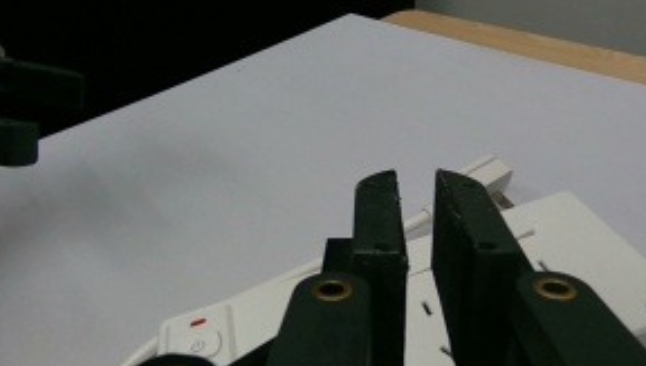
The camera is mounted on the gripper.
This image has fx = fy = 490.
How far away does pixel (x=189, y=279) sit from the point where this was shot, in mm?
284
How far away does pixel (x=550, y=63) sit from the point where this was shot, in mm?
415
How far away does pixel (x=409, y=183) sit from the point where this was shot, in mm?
316
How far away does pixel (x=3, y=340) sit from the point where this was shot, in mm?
275
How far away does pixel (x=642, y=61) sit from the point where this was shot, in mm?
417
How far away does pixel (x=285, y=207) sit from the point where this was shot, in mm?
321
